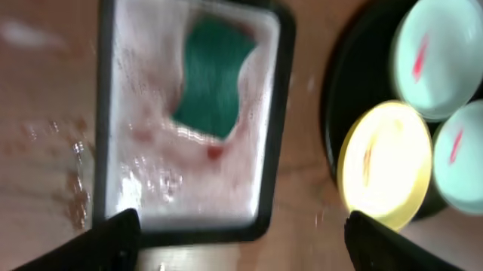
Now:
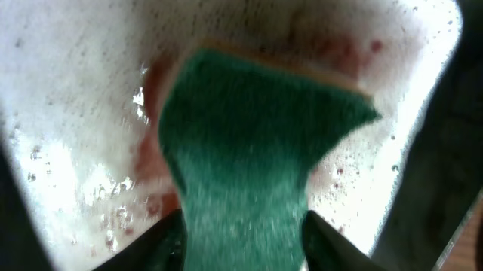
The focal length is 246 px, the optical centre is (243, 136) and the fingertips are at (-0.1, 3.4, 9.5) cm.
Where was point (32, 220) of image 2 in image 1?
[111, 85]
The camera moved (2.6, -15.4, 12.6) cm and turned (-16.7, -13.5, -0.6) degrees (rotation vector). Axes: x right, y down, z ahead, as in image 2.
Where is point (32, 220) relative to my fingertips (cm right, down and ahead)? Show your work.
Same point in image 1: (111, 85)
Lens distortion: small
Without the rotation = (111, 85) rotated by (16.7, 13.5, 0.6) degrees = (170, 11)
Shift in y = 11 - 220 = -209 px
Pixels from centre = 11 - 136 = -125 px
Depth = (focal length · move down - pixels from centre · move ahead) / shift = (246 · (-15.4) - (-125) · 12.6) / (-209) = (-3788.4 - (-1575)) / (-209) = -2213.4 / (-209) = 10.6 cm
Right of the camera ≈ -9.3 cm
Down from the camera ≈ 3.7 cm
From the fingertips = (right, down, depth) - fingertips = (-9.3, 3.7, 10.6) - (-0.1, 3.4, 9.5) = (-9.2, 0.3, 1.1) cm
Between the fingers? no
